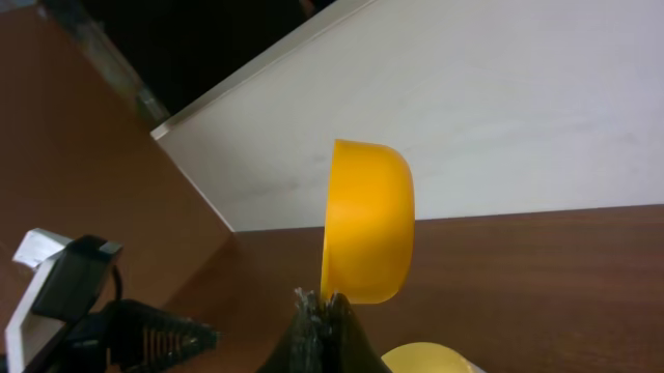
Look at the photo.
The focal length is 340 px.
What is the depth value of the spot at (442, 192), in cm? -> 56.1 cm
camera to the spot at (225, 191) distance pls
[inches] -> 37.2 in
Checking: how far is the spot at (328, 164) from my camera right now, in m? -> 0.660 m
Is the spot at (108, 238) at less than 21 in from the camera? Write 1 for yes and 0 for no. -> 0
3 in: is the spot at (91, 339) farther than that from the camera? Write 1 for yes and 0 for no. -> 1
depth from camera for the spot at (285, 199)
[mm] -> 813 mm
